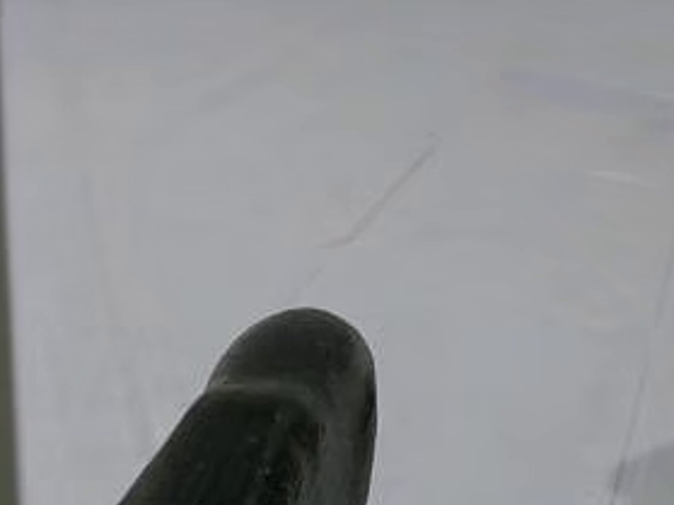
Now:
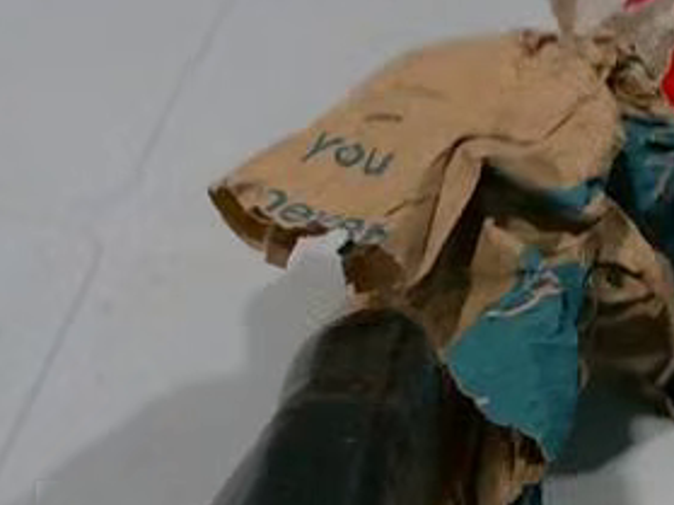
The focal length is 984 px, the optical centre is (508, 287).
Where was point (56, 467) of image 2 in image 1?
[647, 470]
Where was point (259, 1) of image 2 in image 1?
out of view
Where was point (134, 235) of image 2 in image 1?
[658, 355]
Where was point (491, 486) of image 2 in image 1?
out of view
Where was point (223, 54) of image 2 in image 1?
out of view
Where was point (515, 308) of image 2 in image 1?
out of view
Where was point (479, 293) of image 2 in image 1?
out of view
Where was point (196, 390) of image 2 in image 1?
out of view
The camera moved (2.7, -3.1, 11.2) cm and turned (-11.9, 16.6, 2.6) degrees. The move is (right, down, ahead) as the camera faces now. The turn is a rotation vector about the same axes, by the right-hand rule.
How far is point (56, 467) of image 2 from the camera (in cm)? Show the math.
In image 1: (647, 470)
Lens distortion: small
Without the rotation = (647, 470) rotated by (11.9, -16.6, -2.6) degrees = (362, 262)
Shift in x = 362 − 56 = 306 px
Pixels from centre = 362 − 508 = -146 px
Depth = (focal length × move right − pixels from centre × move ahead) ÷ shift = (984 × 2.7 − (-146) × 11.2) ÷ 306 = (2656.8 − (-1635.2)) ÷ 306 = 4292 ÷ 306 = 14.0 cm
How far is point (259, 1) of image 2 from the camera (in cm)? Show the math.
In image 1: out of view, so can't triangulate
Depth ≈ 25.4 cm
